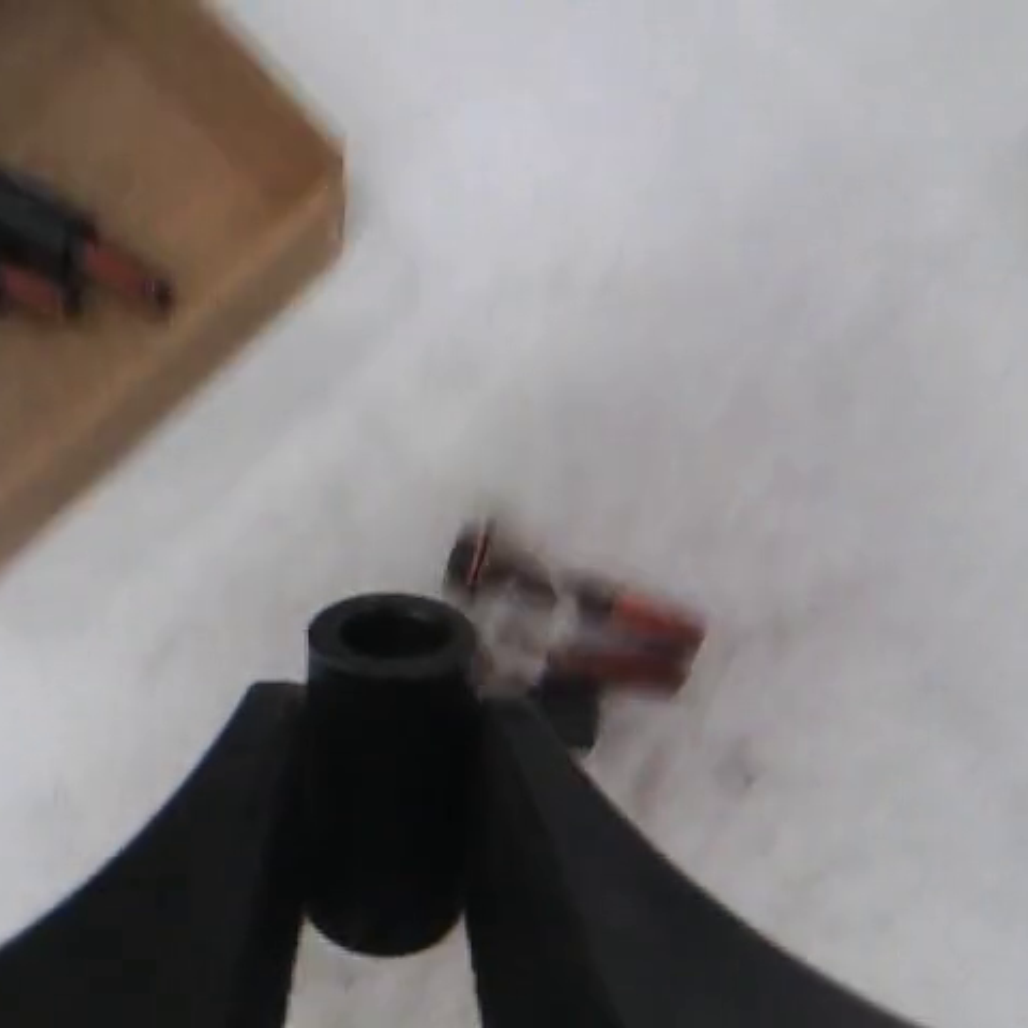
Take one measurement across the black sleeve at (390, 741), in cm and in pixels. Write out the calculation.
Real size ≈ 3.7 cm
Edge pixels: (380, 956), (397, 595)
Size in pixels = sqrt((397 - 380)^2 + (956 - 595)^2) = 361 px
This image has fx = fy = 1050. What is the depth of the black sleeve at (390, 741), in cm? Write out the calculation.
Distance = focal length * real size / size in pixels = 1050 * 3.7 / 361 = 10.8 cm
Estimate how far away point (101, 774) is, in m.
0.306
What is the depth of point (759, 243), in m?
0.352
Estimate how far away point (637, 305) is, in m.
0.347
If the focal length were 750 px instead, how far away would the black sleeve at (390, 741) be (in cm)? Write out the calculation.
Distance = focal length * real size / size in pixels = 750 * 3.7 / 361 = 7.7 cm
